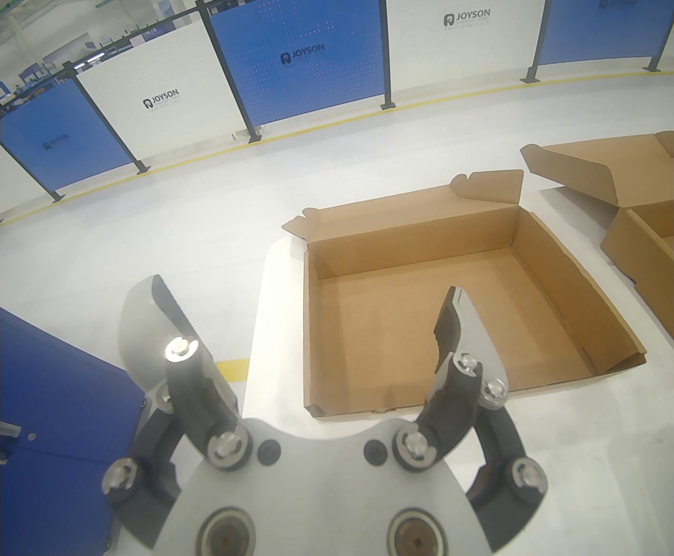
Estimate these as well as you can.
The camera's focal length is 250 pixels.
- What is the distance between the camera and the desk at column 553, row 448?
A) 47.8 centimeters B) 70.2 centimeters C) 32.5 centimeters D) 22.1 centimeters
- D) 22.1 centimeters
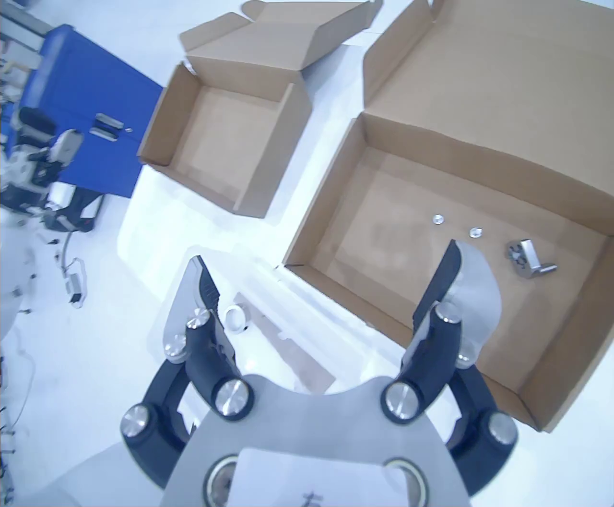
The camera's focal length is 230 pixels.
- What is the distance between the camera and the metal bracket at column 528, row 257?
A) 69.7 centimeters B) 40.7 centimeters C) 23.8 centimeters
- C) 23.8 centimeters
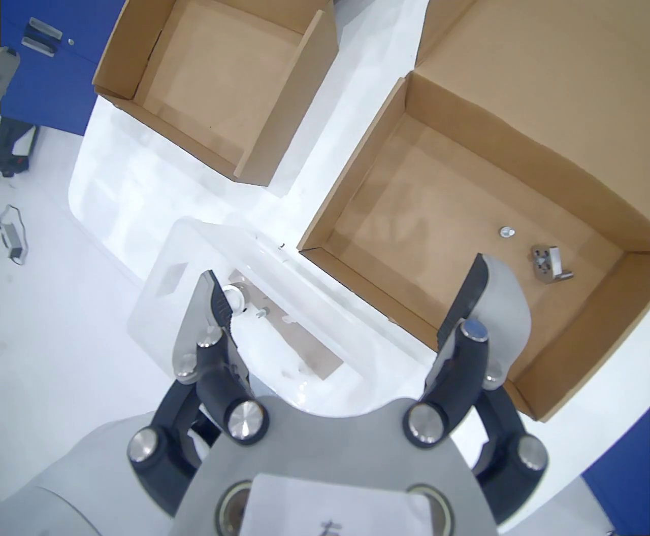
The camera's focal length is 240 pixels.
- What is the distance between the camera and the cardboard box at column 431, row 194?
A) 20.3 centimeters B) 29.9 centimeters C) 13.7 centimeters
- B) 29.9 centimeters
